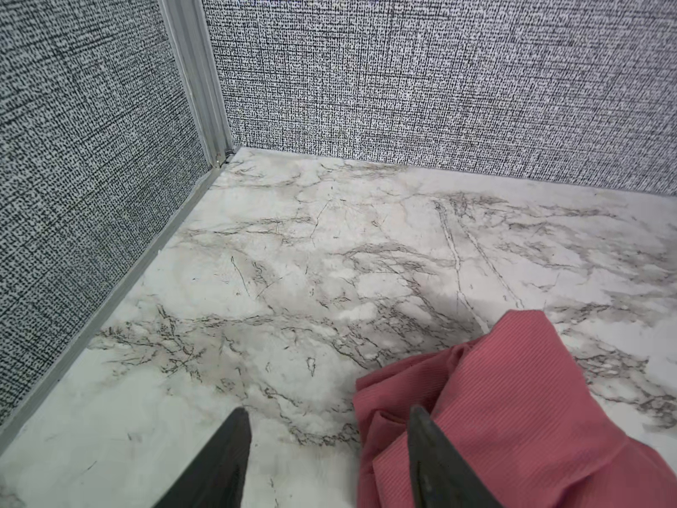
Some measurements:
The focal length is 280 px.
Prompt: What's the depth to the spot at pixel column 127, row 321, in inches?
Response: 10.5 inches.

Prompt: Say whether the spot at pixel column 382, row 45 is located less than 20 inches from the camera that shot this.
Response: Yep.

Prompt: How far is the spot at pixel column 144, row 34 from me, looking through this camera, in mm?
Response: 359 millimetres.

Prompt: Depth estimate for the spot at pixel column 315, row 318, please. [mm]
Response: 281 millimetres.

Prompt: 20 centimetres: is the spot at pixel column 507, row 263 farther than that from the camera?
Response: Yep.

